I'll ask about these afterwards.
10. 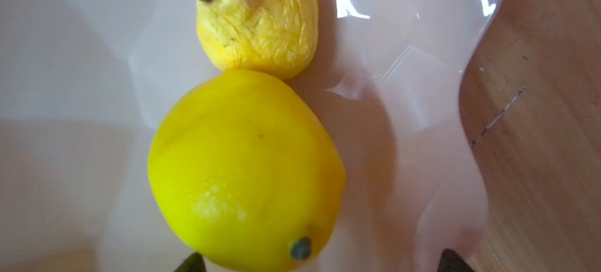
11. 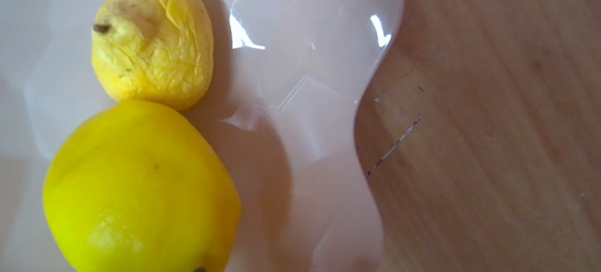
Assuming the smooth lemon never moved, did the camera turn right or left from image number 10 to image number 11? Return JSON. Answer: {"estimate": "right"}
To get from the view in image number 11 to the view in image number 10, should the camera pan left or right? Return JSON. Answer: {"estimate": "left"}
